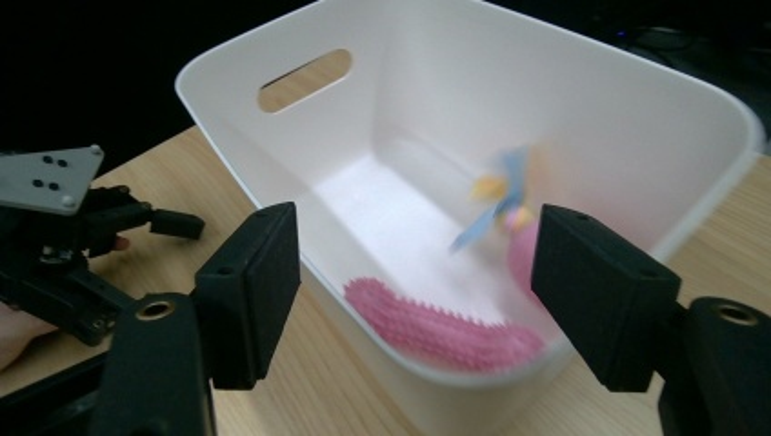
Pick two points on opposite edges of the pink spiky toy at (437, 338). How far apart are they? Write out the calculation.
Real span ~ 3.2 cm
Endpoints: (431, 358), (446, 311)
Span in pixels = sqrt((446 - 431)**2 + (358 - 311)**2) = 49 px
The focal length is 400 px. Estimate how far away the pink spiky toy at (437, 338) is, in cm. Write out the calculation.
Depth = focal length * real span / span in pixels = 400 * 3.2 / 49 = 26.1 cm
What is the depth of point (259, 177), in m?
0.303
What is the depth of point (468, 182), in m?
0.338
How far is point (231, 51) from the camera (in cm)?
25.2
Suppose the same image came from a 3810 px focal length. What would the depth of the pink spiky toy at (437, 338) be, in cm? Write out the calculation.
Depth = focal length * real span / span in pixels = 3810 * 3.2 / 49 = 248.8 cm
